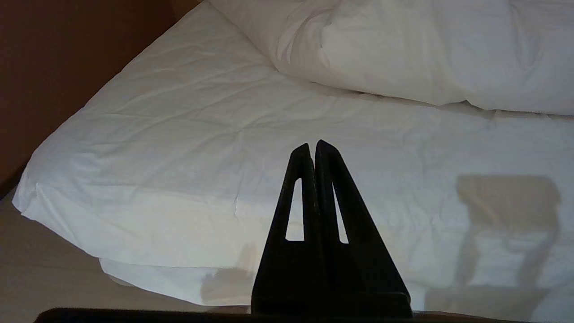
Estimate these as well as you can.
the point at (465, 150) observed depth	48 centimeters
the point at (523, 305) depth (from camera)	49 centimeters
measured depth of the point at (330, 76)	55 centimeters
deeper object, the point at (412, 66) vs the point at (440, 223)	the point at (412, 66)
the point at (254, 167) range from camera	47 centimeters
